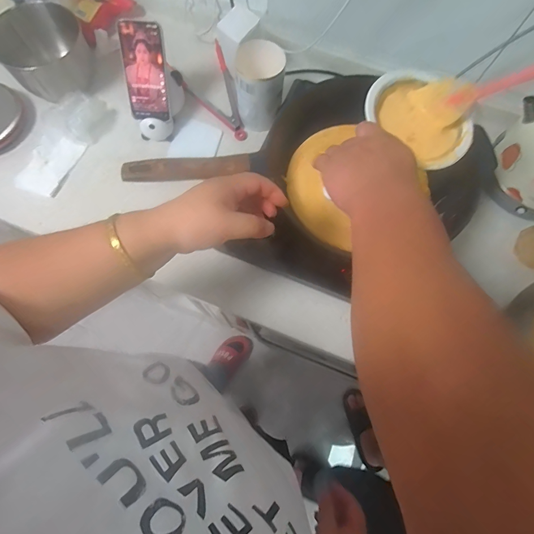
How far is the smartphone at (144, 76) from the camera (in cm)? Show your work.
Edges: (138, 20), (152, 118)
Physical size across the line of sight: about 17.9 cm
Size in the image = sqrt((152 - 138)^2 + (118 - 20)^2) = 99 px
Focal length: about 320 px
Depth = focal length * physical size / size in the image = 320 * 17.9 / 99 = 57.9 cm
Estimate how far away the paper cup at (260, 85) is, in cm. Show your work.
Edges: (260, 39), (260, 132)
Physical size across the line of sight: about 17.5 cm
Size in the image = 132 - 39 = 93 px
Depth = focal length * physical size / size in the image = 320 * 17.5 / 93 = 60.2 cm
